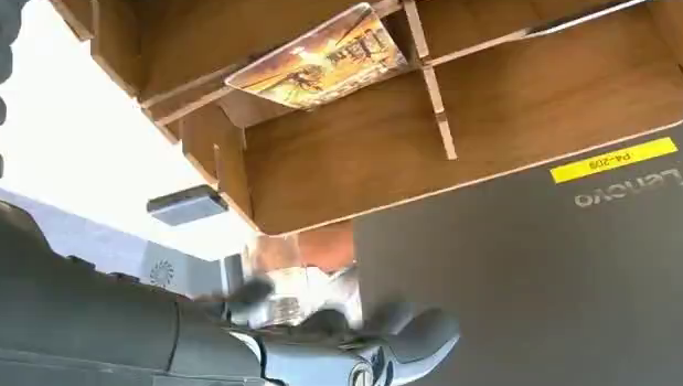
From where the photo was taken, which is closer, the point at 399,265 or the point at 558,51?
the point at 558,51

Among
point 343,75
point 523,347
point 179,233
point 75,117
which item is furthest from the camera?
point 179,233

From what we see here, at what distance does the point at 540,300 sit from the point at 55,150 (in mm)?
375

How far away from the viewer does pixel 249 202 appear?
0.236 meters

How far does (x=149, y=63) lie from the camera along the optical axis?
0.183m

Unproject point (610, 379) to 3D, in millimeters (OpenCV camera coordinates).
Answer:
(138, 96, 246)

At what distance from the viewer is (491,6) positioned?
6.84 inches

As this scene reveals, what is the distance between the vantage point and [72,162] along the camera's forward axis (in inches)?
15.81

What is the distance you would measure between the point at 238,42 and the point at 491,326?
0.697ft

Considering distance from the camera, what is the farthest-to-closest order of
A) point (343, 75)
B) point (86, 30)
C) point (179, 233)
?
1. point (179, 233)
2. point (343, 75)
3. point (86, 30)

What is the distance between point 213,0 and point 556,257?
23.8 cm

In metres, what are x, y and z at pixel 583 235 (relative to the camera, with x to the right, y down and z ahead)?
(0.147, 0.026, 0.294)

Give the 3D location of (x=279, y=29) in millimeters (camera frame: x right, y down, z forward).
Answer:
(-22, -58, 169)

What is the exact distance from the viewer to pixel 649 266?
0.890ft

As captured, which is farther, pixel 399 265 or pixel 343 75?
pixel 399 265

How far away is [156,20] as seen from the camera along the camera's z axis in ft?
0.627

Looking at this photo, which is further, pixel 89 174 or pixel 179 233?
pixel 179 233

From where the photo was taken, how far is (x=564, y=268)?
11.28 inches

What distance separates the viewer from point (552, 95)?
0.213 metres

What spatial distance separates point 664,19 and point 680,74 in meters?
0.024

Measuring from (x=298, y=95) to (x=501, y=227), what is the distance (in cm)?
17.6

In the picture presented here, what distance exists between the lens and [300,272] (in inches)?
22.28

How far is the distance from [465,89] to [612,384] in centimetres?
16.8
